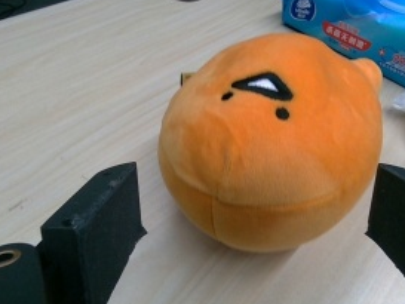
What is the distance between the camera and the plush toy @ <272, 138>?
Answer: The depth of the plush toy @ <272, 138> is 13.3 cm.
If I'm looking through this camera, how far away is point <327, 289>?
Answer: The camera sees point <327, 289> at a depth of 18.5 cm.
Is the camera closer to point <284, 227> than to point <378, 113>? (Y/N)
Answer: Y
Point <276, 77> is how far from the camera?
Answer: Relative to the camera, point <276, 77> sits at a depth of 14.4 cm.
